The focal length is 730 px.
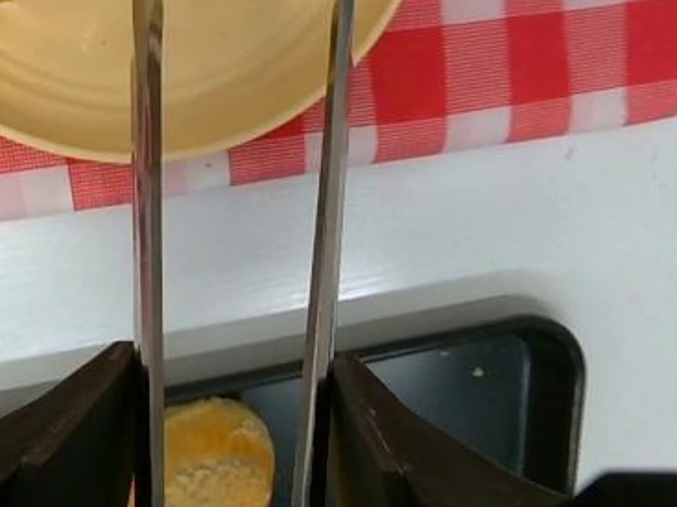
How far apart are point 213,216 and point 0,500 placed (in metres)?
0.211

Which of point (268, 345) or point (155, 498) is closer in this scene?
point (155, 498)

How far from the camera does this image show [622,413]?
0.393m

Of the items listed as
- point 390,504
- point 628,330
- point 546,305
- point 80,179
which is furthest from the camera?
point 628,330

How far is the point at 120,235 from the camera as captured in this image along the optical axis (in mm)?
265

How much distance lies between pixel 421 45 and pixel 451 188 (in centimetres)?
6.5

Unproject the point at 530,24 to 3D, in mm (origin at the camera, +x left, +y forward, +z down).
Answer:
(-73, 291, -88)

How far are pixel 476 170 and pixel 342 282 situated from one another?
74 mm

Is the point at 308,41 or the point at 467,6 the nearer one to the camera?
the point at 308,41

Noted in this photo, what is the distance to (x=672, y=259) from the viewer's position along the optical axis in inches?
14.65

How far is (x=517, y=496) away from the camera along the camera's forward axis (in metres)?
0.075

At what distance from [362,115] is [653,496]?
24.6cm

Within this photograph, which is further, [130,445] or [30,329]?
[30,329]

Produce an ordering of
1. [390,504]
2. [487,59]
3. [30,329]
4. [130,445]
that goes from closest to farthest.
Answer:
[390,504]
[130,445]
[30,329]
[487,59]

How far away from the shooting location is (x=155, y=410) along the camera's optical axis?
0.139 metres

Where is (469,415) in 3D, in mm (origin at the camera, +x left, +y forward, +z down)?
(-62, 353, 78)

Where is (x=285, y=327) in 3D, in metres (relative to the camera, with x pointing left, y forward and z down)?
(0.023, 0.303, 0.031)

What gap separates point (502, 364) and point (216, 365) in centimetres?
13.9

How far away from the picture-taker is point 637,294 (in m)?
0.370

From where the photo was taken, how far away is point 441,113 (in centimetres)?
28.3

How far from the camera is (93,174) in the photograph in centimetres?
24.3

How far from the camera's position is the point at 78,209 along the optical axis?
0.247 metres

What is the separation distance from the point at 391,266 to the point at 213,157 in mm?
96
